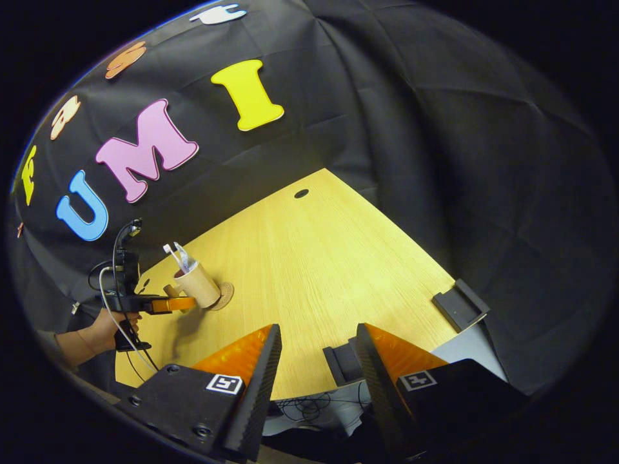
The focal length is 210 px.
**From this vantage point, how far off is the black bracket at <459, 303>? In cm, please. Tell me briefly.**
About 18.9 centimeters.

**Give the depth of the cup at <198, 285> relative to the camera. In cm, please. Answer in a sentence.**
That's 38.0 centimeters.

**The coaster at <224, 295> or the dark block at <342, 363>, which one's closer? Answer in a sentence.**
The dark block is in front.

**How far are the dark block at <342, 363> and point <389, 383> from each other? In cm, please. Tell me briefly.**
Somewhere around 16.4 centimeters.

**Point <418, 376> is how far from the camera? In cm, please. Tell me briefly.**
Estimated at 5.9 centimeters.

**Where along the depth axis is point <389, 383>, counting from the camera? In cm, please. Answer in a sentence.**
I'd say 6.4 centimeters.

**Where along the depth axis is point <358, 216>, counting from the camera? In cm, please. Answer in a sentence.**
The camera is 44.2 centimeters from point <358, 216>.

